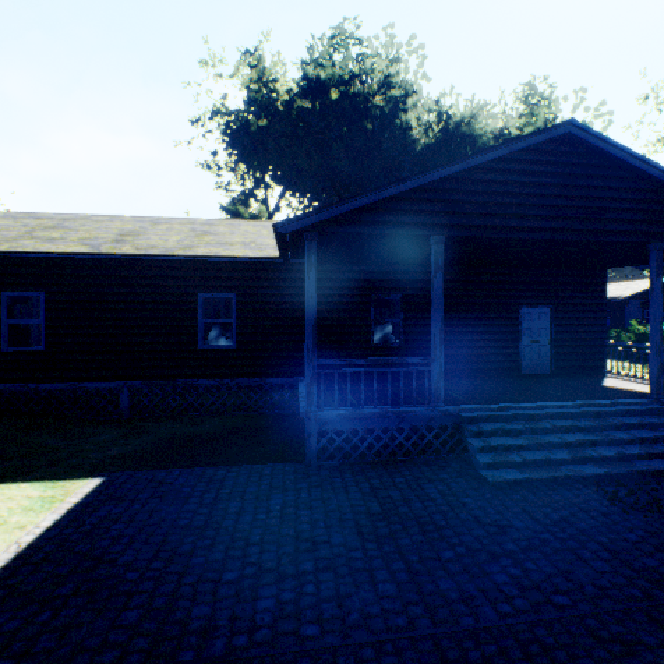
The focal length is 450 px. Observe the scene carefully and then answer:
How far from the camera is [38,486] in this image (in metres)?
8.20

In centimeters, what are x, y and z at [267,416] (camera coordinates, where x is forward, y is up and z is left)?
(1322, -239, 180)

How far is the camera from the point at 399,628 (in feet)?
13.7

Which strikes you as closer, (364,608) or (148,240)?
(364,608)

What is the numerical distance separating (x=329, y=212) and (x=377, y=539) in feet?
17.3

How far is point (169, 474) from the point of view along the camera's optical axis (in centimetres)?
852

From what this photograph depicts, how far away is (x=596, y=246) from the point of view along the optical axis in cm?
958

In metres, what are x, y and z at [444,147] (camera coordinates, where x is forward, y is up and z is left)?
(39.93, 17.22, -10.51)

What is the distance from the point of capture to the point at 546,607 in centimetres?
432

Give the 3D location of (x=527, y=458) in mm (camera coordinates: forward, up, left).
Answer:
(7670, -2213, -3485)

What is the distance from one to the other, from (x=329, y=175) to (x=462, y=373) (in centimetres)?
3493

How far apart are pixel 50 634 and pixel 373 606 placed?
116 inches

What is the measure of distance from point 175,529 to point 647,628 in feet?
18.2

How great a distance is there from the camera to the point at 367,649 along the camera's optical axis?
12.9 ft

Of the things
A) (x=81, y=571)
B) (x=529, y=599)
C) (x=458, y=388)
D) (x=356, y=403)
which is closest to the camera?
(x=529, y=599)

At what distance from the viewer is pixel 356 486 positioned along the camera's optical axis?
7.66 metres

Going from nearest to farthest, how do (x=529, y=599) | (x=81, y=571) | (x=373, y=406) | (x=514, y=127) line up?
(x=529, y=599)
(x=81, y=571)
(x=373, y=406)
(x=514, y=127)

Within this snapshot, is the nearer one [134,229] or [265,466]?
[265,466]

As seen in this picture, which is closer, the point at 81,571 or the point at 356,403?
the point at 81,571

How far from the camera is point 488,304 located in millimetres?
13913

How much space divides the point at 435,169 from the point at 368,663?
23.9ft

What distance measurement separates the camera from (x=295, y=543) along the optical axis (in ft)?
19.1

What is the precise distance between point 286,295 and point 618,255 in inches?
364
